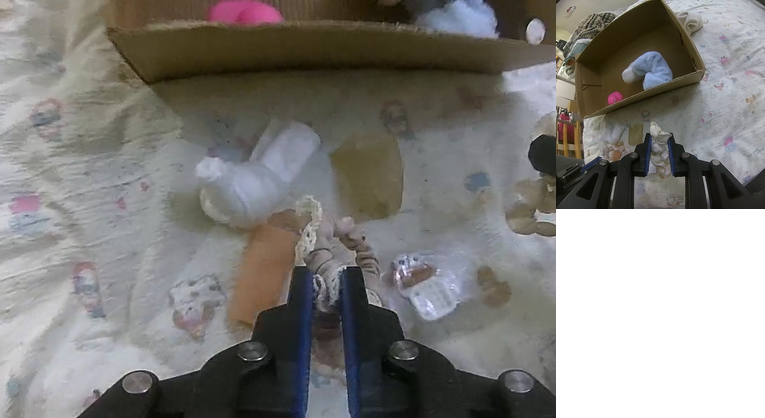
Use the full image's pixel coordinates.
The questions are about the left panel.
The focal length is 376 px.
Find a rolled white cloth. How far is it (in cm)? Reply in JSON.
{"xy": [252, 182], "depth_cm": 17.3}
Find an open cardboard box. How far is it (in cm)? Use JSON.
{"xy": [349, 53], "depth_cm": 19.4}
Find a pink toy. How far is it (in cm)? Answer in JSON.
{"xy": [242, 12], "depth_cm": 19.5}
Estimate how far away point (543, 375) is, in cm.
16.6
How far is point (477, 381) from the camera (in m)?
0.071
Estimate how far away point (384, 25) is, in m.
0.150
